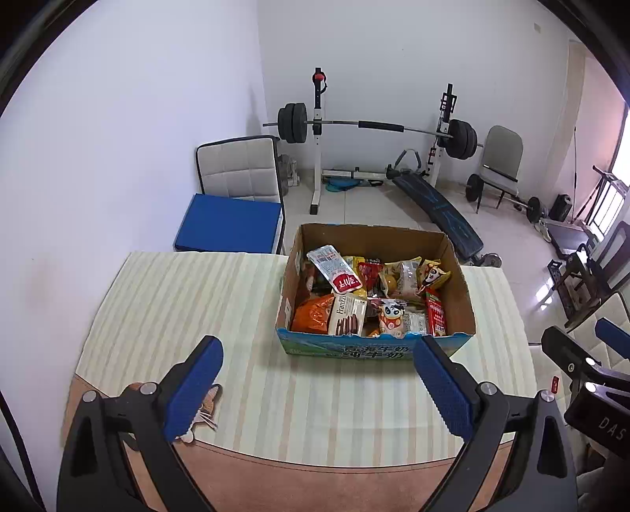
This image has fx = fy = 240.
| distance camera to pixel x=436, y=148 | 164 cm |
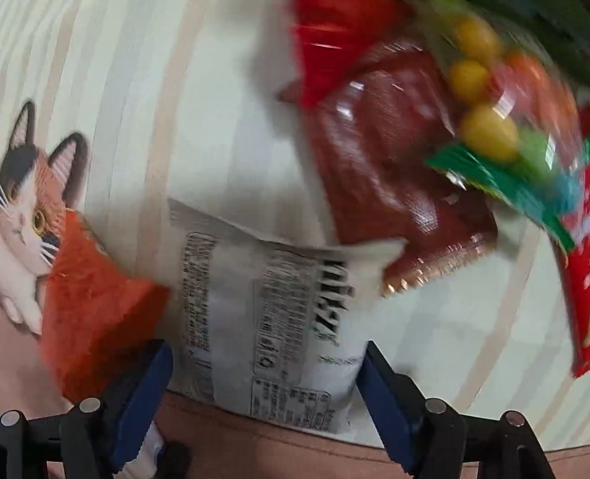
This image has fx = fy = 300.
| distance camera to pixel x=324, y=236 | 11 cm |
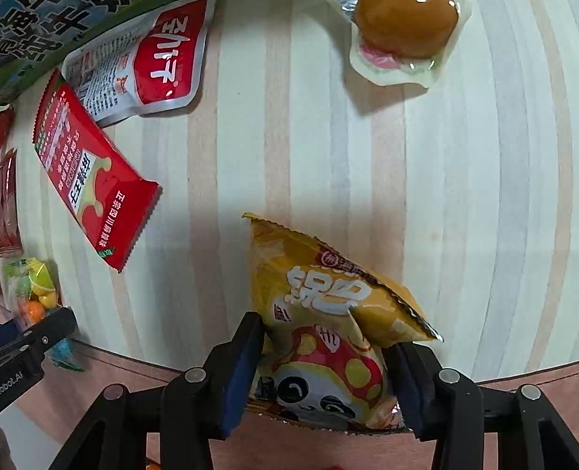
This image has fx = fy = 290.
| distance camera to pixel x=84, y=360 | 19 cm |
